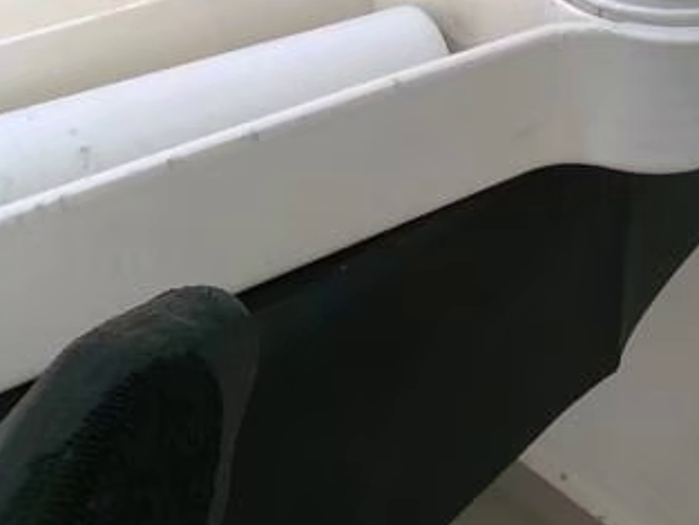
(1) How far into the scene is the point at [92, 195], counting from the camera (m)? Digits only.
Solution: 0.168
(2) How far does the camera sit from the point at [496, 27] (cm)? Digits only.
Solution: 21.9
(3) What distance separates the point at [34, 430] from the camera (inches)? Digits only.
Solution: 2.9
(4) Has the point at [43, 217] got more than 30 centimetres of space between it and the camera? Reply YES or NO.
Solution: NO
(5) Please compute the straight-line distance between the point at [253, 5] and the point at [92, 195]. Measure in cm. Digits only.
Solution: 8.3
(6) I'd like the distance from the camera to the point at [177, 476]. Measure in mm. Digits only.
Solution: 84
